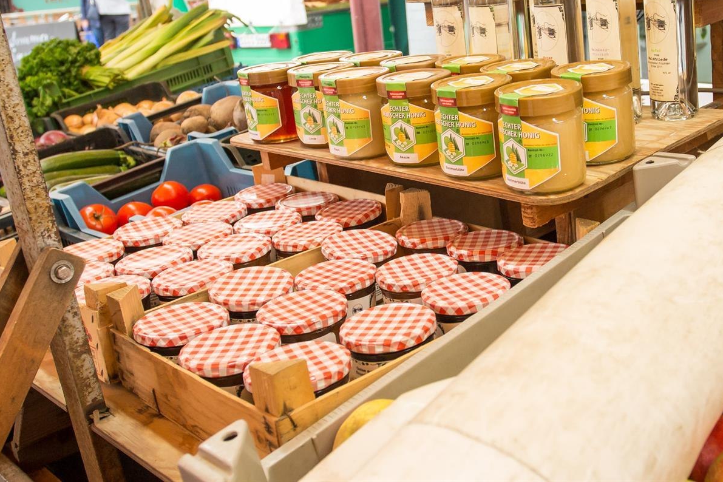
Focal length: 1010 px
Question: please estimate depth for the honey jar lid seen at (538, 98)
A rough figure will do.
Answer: 93 cm.

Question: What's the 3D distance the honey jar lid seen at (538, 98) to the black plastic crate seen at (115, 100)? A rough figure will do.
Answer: 186 cm.

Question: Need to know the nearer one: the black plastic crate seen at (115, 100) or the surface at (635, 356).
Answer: The surface at (635, 356).

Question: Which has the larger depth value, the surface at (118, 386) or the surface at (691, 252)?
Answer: The surface at (118, 386).

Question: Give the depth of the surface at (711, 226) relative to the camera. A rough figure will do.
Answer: 72 cm.

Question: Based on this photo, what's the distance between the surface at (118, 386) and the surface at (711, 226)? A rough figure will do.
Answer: 66 cm.

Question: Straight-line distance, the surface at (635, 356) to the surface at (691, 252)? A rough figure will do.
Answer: 11 cm.

